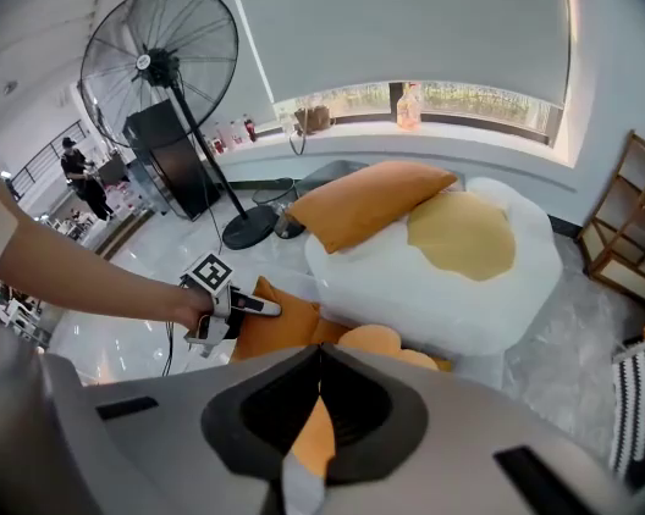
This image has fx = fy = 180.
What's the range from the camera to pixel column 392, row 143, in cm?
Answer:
I'd say 78.3 centimetres.
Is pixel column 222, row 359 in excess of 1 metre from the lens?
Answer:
Nope
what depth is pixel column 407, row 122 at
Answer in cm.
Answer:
About 74.1 centimetres from the camera.
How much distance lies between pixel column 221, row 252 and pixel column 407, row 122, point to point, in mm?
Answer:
I get 1265 millimetres.
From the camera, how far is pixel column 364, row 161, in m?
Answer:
The depth is 0.933 metres.
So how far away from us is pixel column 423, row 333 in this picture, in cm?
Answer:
The camera is 38.3 centimetres from pixel column 423, row 333.
